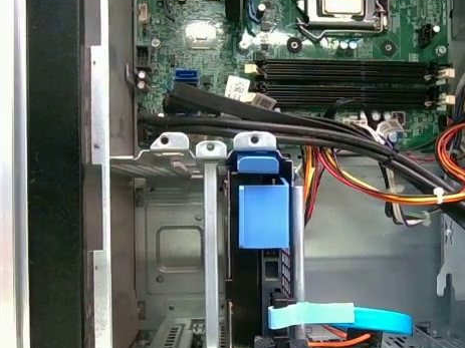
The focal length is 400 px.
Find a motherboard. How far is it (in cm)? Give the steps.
Pixel: (310, 32)
Opposite edges: (136, 50), (447, 50)
Size in the image = 447 - 136 = 311 px
Physical size ≈ 24.3 cm
Distance from the camera = focal length * physical size / size in the image = 400 * 24.3 / 311 = 31.3 cm
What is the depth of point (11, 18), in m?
0.30
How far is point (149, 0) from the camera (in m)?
0.30
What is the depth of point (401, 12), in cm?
31.2
